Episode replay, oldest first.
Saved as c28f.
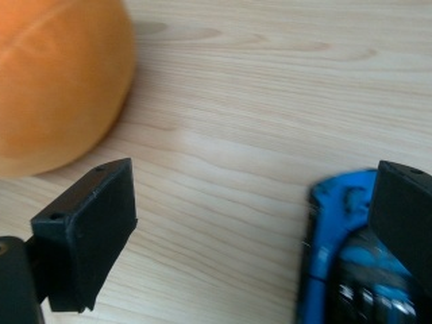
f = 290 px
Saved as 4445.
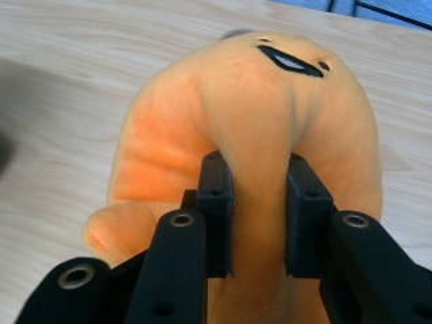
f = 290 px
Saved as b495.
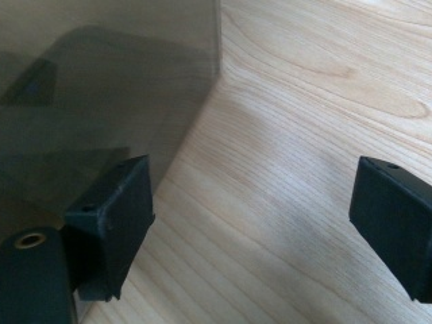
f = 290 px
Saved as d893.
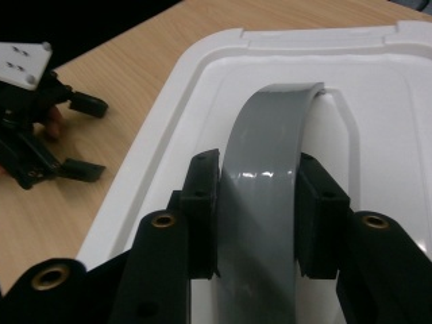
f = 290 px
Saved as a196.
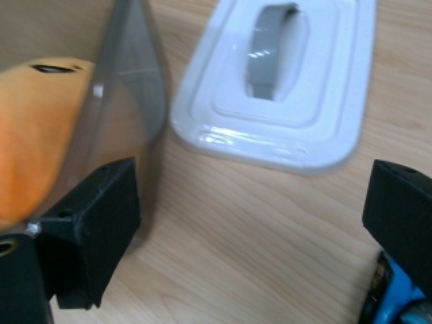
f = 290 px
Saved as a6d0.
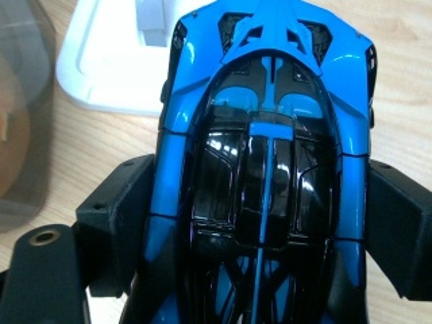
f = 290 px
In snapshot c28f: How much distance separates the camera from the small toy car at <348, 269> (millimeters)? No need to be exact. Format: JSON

{"answer_mm": 131}

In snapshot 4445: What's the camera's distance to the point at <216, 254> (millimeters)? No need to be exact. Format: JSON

{"answer_mm": 86}

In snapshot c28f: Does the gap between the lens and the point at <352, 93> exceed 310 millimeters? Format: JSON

{"answer": false}

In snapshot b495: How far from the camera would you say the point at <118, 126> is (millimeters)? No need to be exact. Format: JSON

{"answer_mm": 160}

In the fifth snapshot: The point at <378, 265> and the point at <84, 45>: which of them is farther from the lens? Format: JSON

{"answer": "point at <84, 45>"}

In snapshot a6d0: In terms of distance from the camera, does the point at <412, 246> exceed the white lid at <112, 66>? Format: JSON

{"answer": false}

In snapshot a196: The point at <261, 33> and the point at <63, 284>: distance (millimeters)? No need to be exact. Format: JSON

{"answer_mm": 249}

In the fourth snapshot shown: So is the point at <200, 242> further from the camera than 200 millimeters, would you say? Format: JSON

{"answer": false}

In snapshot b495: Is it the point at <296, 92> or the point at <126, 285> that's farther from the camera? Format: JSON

{"answer": "point at <296, 92>"}

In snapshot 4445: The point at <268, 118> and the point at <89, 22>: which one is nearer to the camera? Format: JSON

{"answer": "point at <268, 118>"}

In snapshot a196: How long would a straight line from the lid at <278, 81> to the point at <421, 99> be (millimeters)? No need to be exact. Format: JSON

{"answer_mm": 125}

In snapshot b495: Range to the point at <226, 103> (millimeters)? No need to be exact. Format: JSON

{"answer_mm": 158}

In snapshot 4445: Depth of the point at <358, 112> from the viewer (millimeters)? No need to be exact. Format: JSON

{"answer_mm": 134}

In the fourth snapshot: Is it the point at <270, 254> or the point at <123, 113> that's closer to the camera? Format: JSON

{"answer": "point at <270, 254>"}

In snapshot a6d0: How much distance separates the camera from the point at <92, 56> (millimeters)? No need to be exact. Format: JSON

{"answer_mm": 266}

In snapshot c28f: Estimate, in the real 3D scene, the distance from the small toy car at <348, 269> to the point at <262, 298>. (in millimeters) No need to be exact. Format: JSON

{"answer_mm": 47}

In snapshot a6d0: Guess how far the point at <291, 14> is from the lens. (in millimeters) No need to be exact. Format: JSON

{"answer_mm": 92}

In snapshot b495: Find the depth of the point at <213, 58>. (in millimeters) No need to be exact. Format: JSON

{"answer_mm": 175}

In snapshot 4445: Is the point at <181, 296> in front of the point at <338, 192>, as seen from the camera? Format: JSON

{"answer": true}

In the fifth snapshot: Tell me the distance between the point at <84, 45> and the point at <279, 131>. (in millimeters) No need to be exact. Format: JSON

{"answer_mm": 266}

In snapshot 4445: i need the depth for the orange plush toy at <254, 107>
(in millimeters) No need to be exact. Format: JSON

{"answer_mm": 109}

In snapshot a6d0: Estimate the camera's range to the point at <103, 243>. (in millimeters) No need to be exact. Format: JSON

{"answer_mm": 66}

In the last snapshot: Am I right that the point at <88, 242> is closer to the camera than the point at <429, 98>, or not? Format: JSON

{"answer": true}

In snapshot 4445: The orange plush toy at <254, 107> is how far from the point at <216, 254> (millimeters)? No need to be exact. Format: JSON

{"answer_mm": 55}

